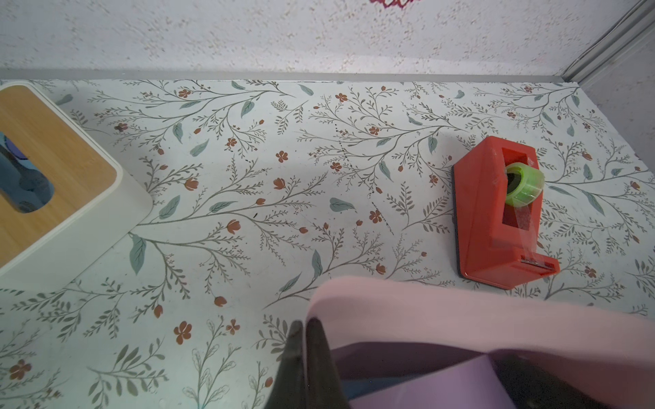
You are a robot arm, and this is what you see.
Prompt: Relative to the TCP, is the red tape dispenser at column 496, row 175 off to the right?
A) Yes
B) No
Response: A)

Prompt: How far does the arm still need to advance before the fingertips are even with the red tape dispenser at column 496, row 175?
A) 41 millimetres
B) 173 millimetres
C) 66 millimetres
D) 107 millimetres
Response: B)

